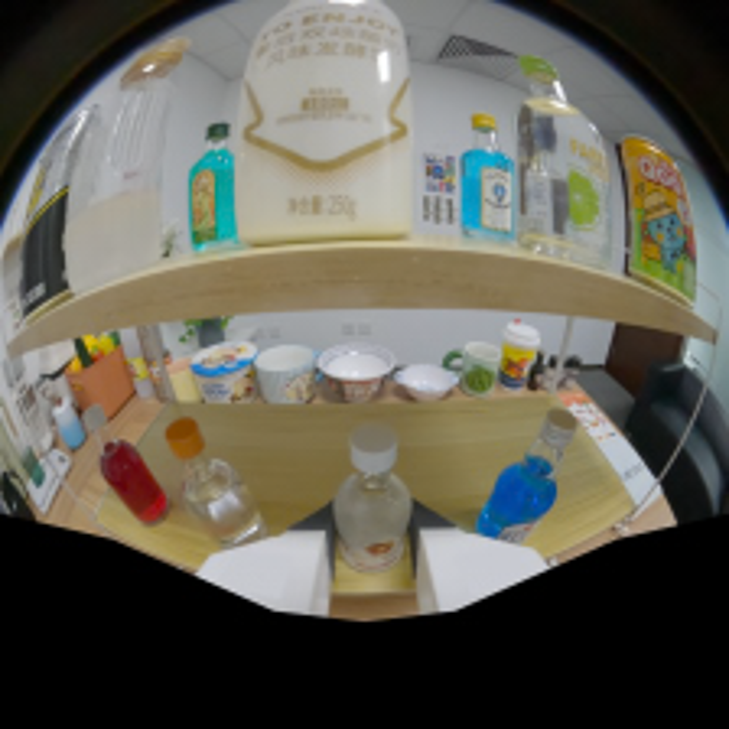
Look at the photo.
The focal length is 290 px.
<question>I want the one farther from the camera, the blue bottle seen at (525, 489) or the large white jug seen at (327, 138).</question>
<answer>the blue bottle</answer>
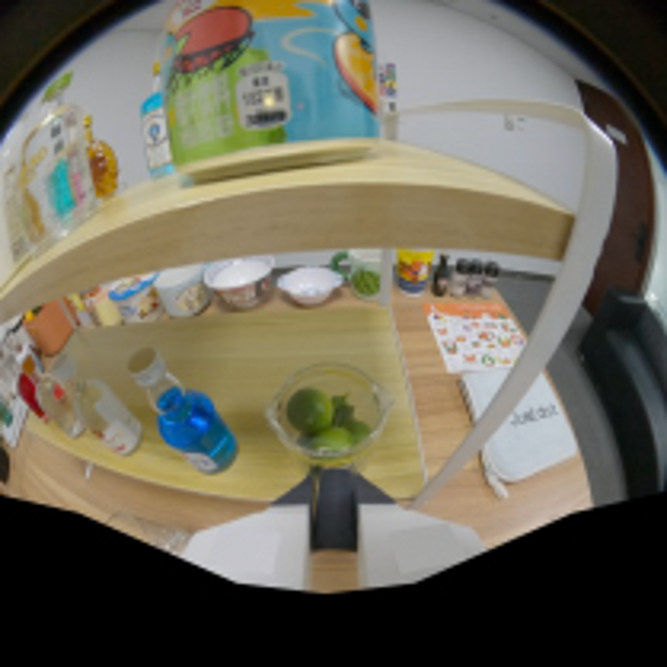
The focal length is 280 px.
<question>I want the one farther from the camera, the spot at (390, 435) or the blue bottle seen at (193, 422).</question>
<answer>the spot at (390, 435)</answer>
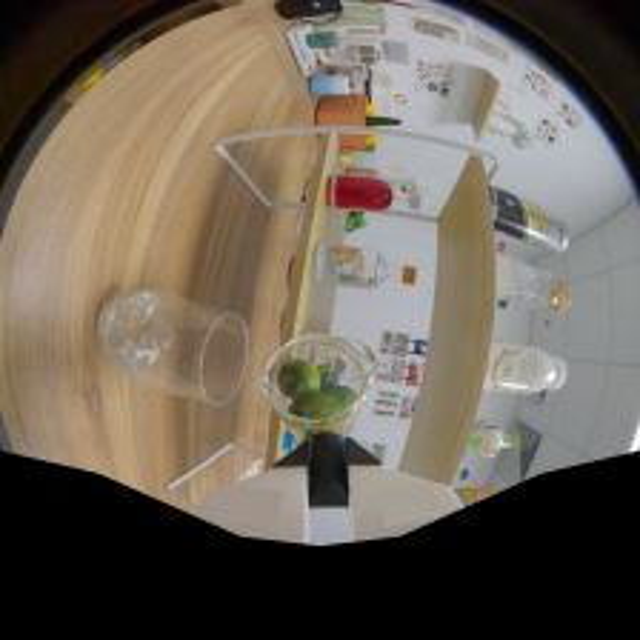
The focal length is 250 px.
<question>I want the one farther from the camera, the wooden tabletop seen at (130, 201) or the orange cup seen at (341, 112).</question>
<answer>the orange cup</answer>
